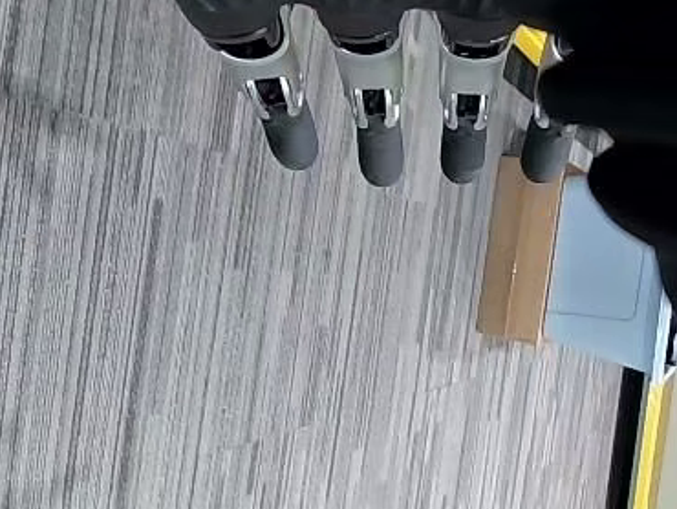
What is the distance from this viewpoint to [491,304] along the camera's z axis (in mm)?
1155

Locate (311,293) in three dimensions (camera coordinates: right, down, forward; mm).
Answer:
(-34, 53, 776)

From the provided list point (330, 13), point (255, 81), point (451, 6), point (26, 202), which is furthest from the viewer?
point (26, 202)

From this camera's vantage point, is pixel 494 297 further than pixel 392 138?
Yes

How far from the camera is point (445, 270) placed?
1.023 metres

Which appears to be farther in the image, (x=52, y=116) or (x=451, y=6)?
(x=52, y=116)

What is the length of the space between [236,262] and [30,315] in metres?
0.215

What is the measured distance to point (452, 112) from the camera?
6.73 inches

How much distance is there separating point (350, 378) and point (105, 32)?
1.761ft

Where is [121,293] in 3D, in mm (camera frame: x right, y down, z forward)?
(-205, 39, 580)

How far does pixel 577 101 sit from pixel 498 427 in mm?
1301

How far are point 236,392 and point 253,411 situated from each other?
0.132 ft

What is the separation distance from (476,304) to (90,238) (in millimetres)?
775

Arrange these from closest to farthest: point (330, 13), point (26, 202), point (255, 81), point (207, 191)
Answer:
point (330, 13) → point (255, 81) → point (26, 202) → point (207, 191)

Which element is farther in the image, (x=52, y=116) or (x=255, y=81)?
(x=52, y=116)

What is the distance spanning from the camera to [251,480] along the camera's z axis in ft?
2.398

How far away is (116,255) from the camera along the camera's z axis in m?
0.571

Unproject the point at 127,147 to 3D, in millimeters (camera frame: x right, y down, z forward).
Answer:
(-192, -98, 565)

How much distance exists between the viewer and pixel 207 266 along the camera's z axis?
64.9cm

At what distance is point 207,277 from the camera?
2.136 ft

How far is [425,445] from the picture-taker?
102.4 cm

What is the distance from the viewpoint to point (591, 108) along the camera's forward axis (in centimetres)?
6.3

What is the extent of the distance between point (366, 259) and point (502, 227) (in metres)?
0.446
